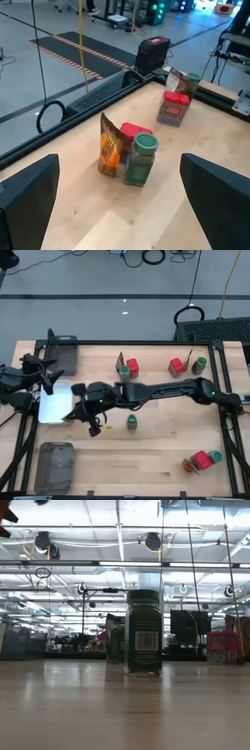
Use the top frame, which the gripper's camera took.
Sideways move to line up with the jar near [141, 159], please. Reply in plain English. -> From here, 0.068 m to the right.
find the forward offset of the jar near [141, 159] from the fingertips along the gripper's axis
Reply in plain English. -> Approx. 0.260 m.
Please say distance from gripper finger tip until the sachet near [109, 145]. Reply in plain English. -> Around 0.320 m, I'd say.
